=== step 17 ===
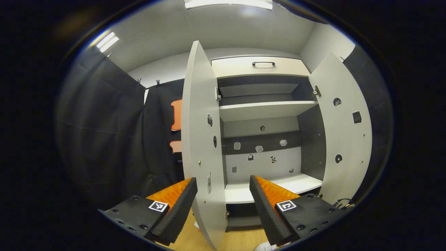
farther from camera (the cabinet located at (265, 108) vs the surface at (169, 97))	the surface at (169, 97)
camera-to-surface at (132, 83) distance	36.3 in
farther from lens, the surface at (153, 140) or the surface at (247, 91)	the surface at (153, 140)
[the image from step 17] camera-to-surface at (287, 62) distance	16.7 in
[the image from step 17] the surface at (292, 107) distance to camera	16.5 in
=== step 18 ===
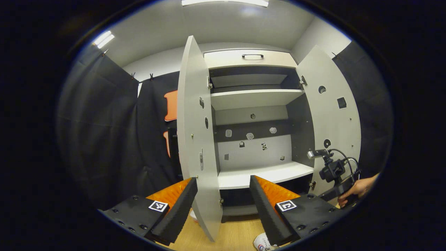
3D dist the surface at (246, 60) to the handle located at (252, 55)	2.7 in
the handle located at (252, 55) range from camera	18.5 in
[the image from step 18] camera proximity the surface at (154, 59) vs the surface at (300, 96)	the surface at (300, 96)
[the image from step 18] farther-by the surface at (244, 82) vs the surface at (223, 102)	3.8 in
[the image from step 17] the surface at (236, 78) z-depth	18.4 in
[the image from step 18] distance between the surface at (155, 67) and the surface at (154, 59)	12.9 in
